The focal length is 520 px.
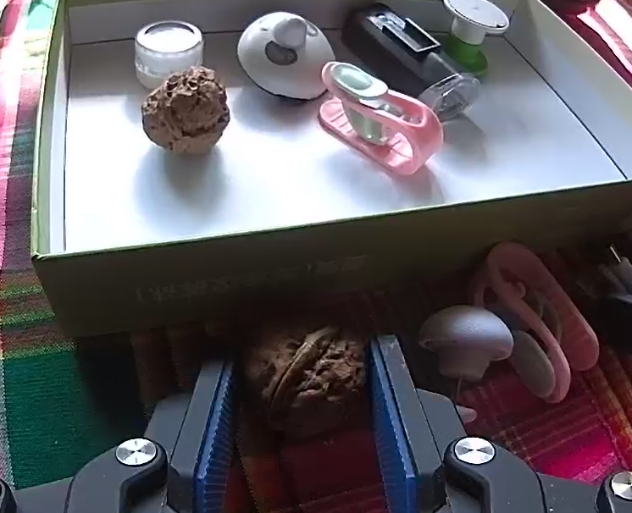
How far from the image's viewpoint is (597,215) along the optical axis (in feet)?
0.549

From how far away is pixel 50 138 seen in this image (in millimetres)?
135

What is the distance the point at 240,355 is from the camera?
11.9 centimetres

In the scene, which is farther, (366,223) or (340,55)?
(340,55)

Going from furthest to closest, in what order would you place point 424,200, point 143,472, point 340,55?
point 340,55
point 424,200
point 143,472

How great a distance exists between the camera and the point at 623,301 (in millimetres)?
145

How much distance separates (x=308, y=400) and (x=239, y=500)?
3.3 centimetres

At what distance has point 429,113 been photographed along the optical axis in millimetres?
177

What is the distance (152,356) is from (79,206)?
0.056 metres

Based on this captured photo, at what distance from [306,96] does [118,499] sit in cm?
16.4

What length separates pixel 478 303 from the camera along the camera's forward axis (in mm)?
152

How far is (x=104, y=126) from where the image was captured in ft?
0.568

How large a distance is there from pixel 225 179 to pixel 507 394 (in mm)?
112

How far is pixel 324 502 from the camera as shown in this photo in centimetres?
11.8

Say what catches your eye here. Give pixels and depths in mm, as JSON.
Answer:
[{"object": "pink clip", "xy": [384, 123], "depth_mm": 174}, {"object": "white mushroom-shaped knob", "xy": [464, 334], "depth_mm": 128}, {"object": "shallow green box", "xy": [303, 267], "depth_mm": 131}, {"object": "walnut", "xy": [186, 112], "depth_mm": 152}]

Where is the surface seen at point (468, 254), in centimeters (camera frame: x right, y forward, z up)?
(4.6, 15.5, 0.0)

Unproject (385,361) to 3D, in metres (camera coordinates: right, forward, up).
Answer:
(0.015, 0.109, -0.022)

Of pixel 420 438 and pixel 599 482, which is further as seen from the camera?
pixel 599 482
